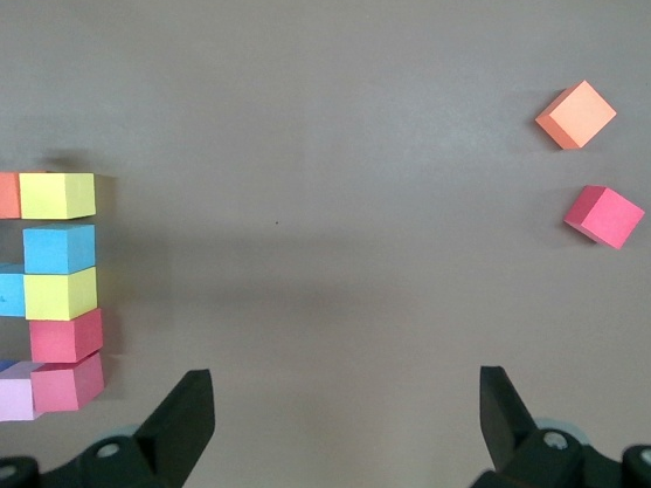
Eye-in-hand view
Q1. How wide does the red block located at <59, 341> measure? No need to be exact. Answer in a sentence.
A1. Edge to edge, the red block located at <59, 341> spans 57 mm.

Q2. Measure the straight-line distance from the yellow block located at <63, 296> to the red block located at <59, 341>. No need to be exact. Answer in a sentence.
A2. Between the yellow block located at <63, 296> and the red block located at <59, 341>, the distance is 64 mm.

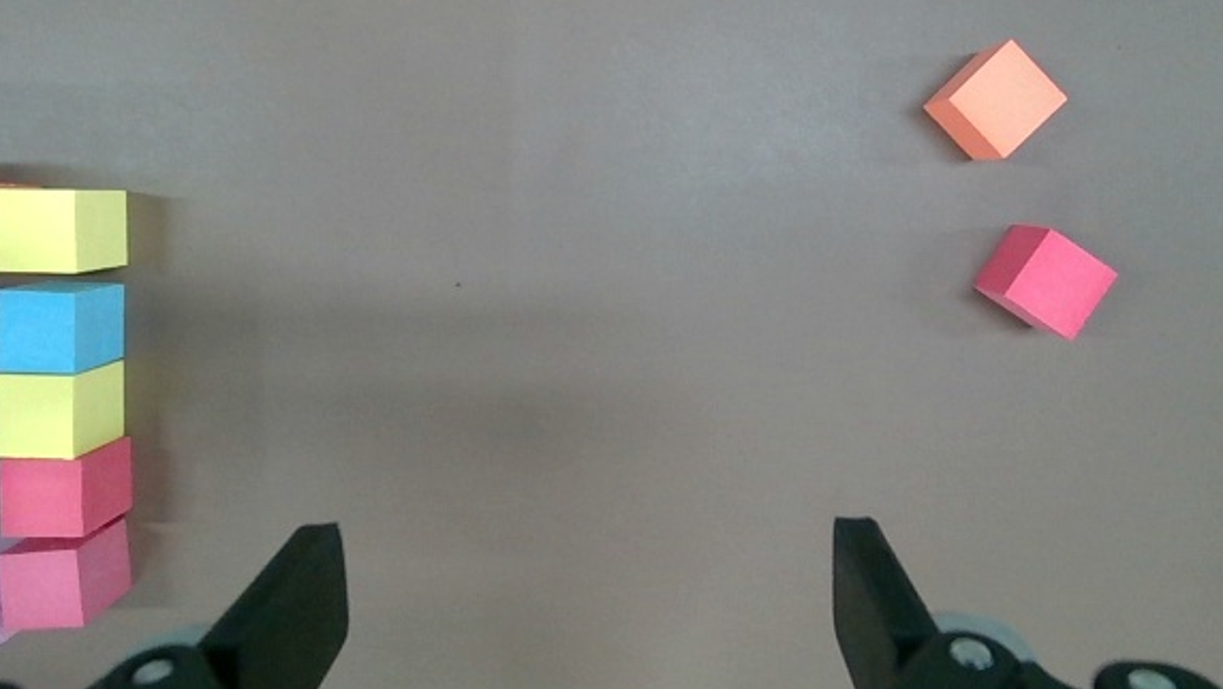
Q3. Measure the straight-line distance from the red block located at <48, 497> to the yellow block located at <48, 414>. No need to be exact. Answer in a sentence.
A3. Between the red block located at <48, 497> and the yellow block located at <48, 414>, the distance is 64 mm.

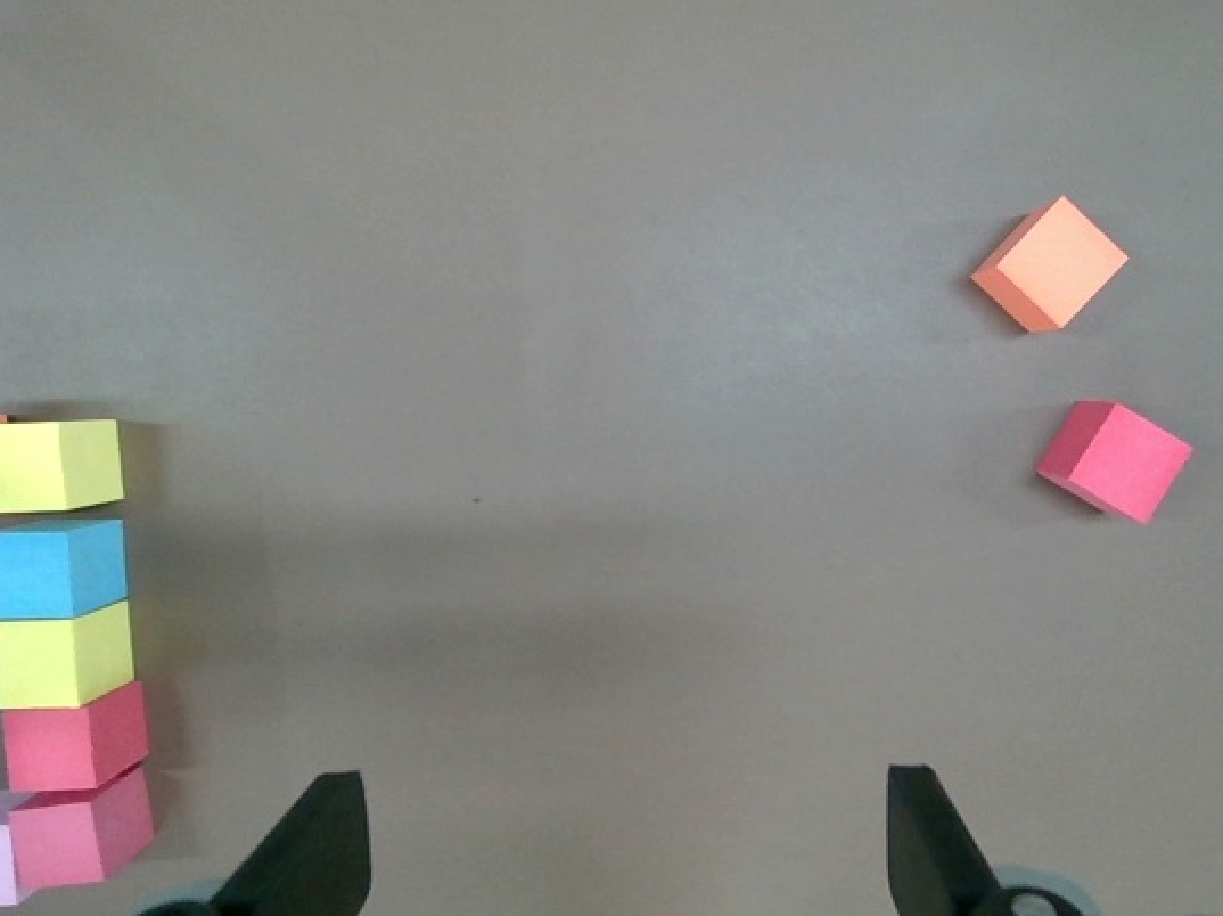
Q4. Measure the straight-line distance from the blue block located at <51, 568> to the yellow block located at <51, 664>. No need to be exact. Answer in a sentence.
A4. Between the blue block located at <51, 568> and the yellow block located at <51, 664>, the distance is 67 mm.

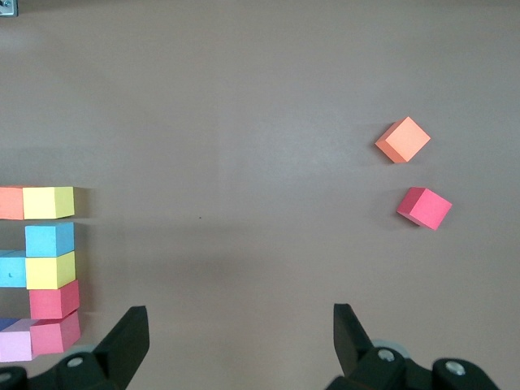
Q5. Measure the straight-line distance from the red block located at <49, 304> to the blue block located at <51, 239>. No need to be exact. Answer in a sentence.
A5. Between the red block located at <49, 304> and the blue block located at <51, 239>, the distance is 129 mm.

